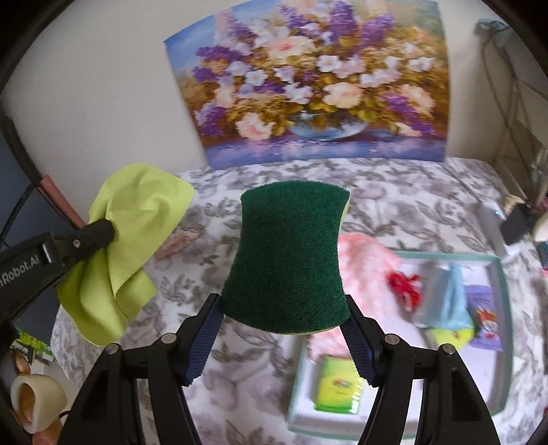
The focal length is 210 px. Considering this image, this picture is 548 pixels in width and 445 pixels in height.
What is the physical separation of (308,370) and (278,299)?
0.172 meters

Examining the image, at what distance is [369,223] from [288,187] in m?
0.229

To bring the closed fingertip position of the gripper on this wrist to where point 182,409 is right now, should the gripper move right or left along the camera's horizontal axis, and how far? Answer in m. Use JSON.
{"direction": "left", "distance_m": 0.028}

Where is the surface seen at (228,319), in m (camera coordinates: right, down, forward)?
(-0.070, 0.110, 0.278)

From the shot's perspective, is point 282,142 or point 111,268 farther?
point 282,142

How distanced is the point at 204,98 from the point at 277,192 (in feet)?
1.367

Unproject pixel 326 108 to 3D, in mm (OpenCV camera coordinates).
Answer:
(98, -267, 355)

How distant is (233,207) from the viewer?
41.3 centimetres

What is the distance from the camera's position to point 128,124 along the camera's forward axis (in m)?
0.474

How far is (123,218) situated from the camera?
0.390 feet

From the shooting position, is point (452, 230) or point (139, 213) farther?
point (452, 230)

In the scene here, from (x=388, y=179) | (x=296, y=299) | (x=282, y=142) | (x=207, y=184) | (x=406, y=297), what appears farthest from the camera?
(x=207, y=184)

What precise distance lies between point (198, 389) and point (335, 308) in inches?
9.91

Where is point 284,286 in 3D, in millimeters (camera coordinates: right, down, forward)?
(3, 22, 102)

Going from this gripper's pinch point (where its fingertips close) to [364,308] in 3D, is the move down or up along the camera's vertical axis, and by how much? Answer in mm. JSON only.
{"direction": "down", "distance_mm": 36}

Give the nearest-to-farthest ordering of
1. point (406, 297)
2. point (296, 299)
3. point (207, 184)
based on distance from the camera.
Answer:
1. point (296, 299)
2. point (406, 297)
3. point (207, 184)

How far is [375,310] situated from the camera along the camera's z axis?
0.666ft

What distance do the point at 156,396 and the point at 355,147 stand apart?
1.579 ft

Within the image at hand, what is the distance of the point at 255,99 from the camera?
1.205 feet

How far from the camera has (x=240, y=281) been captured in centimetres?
11.2

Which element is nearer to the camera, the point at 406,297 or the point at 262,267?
the point at 262,267

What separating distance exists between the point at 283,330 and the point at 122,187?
16.0 centimetres

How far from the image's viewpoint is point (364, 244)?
22.8 centimetres

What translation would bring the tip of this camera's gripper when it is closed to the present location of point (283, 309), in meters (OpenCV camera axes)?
(0.002, -0.004, -0.031)

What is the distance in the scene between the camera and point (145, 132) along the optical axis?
0.499 m

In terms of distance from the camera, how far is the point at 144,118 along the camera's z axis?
0.460m

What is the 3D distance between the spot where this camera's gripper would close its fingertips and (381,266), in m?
0.146
